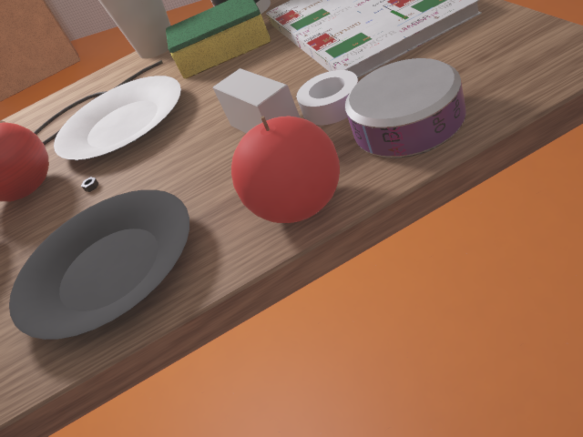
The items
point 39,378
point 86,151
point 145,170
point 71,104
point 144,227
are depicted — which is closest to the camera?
point 39,378

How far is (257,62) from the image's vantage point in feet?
2.019

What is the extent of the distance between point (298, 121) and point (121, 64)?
458 millimetres

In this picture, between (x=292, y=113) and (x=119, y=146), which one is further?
(x=119, y=146)

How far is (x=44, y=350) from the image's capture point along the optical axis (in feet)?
1.291

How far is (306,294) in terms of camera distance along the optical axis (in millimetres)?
1351

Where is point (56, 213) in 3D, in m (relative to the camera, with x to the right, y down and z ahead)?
(-0.215, -0.005, 0.525)

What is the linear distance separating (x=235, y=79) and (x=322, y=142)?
164mm

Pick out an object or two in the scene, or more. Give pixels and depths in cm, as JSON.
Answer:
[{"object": "can", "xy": [406, 107], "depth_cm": 39.7}, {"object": "sponge", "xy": [216, 36], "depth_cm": 62.3}, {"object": "plate", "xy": [99, 264], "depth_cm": 43.8}, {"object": "box", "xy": [253, 99], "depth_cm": 46.3}]

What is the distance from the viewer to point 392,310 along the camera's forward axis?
1.235 metres

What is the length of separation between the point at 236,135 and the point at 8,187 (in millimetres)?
217

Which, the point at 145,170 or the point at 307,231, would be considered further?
the point at 145,170

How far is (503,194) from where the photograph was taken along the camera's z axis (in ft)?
4.507

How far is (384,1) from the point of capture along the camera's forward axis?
586 millimetres

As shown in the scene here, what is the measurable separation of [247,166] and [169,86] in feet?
0.948

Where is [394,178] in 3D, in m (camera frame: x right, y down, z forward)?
(0.072, -0.028, 0.402)

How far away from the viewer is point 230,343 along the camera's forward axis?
1.319m

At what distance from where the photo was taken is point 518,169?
4.646 ft
